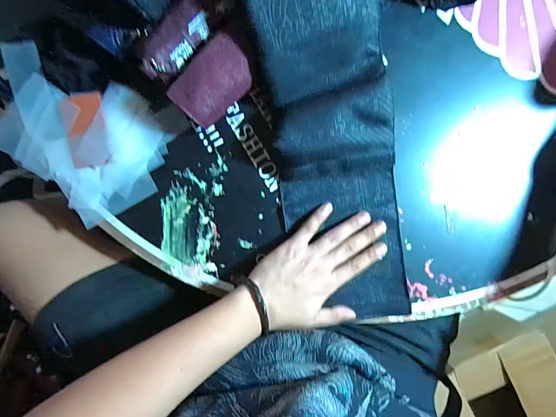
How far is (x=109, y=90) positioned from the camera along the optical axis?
39.8 centimetres

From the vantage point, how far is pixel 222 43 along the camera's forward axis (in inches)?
13.45

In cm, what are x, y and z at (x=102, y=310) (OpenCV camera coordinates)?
(-22.8, 13.3, 41.3)

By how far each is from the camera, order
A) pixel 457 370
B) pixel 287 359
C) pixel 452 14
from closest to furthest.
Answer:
1. pixel 287 359
2. pixel 452 14
3. pixel 457 370

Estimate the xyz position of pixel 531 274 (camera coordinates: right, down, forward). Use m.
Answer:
(0.316, 0.082, 0.399)

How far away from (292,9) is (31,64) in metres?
0.32

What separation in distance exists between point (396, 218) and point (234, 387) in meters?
0.27

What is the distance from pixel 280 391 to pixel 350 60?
35.5 centimetres

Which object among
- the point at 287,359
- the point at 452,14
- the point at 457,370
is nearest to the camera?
the point at 287,359

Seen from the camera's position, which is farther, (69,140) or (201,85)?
(69,140)

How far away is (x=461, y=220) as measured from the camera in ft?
1.31

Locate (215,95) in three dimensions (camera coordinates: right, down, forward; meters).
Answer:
(-0.068, -0.123, 0.354)

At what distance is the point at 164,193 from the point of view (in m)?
0.41

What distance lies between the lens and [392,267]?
15.69 inches

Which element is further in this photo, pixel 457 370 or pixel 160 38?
pixel 457 370

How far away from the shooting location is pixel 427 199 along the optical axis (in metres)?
0.40

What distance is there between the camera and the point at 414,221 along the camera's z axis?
0.40 meters

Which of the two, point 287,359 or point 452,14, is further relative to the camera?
point 452,14

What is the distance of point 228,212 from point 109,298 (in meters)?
0.20

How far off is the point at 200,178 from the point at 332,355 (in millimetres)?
258

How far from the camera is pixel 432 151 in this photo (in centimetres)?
40.0

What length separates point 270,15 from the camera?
1.053 ft

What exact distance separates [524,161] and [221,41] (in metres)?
0.39
